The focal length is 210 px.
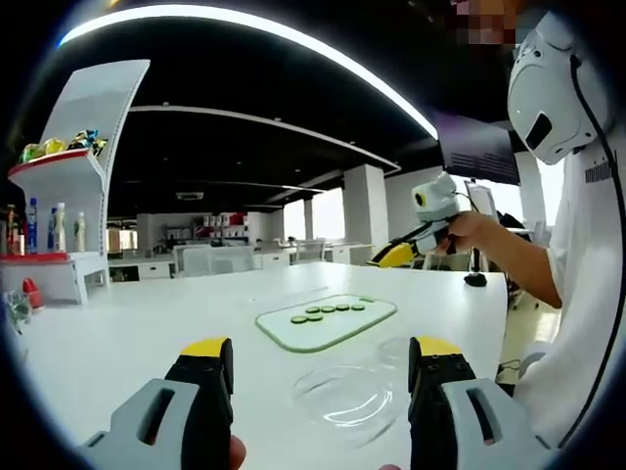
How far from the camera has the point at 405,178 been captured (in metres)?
5.011

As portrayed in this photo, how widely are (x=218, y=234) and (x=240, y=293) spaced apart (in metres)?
5.703

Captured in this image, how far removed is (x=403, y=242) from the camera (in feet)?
1.146

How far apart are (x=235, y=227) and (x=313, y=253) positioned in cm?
362.5

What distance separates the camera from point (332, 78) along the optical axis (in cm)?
201.0

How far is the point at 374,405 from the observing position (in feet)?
0.506

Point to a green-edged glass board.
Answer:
(328, 328)

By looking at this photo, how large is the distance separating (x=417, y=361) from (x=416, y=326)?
301mm

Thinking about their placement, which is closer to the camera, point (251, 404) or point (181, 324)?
point (251, 404)

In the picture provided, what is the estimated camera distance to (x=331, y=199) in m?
5.727

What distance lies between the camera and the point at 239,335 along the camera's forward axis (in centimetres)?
33.5

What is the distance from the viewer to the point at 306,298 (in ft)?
1.924

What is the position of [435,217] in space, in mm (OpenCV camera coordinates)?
(194, -34, 305)

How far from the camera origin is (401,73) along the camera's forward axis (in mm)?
1756

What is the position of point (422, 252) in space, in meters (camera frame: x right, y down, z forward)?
(0.158, 0.021, 0.290)

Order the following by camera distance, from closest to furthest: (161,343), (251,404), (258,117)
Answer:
(251,404) → (161,343) → (258,117)

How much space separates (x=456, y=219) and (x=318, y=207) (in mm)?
5663

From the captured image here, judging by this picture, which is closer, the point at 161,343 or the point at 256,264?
the point at 161,343

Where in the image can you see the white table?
[147, 333]

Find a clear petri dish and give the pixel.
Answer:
(344, 397)
